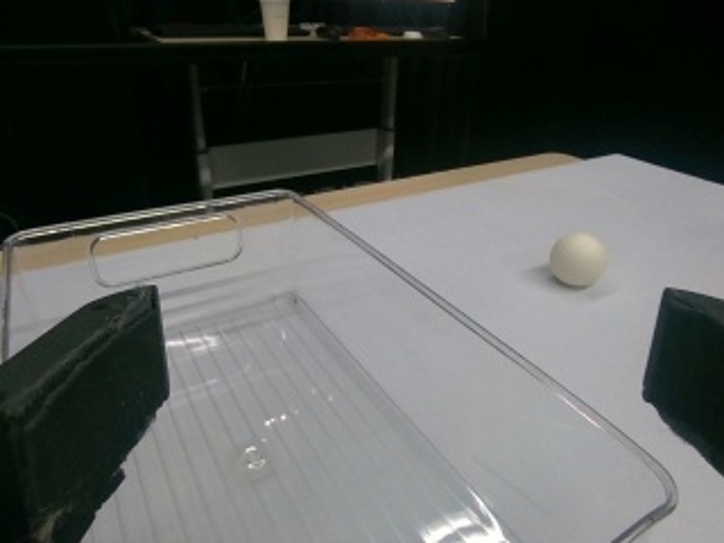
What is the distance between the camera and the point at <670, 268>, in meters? Approximately 0.411 meters.
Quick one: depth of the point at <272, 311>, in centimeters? Approximately 33.6 centimeters.
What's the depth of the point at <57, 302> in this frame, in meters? Approximately 0.266 meters.
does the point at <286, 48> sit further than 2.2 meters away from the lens Nope.
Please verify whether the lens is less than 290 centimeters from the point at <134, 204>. Yep.
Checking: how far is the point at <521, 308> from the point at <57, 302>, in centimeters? Approximately 29.2 centimeters.
